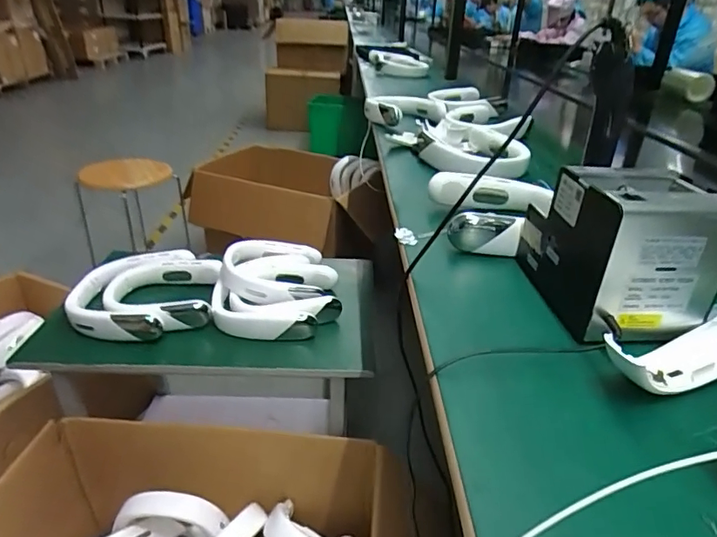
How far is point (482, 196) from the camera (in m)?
0.748
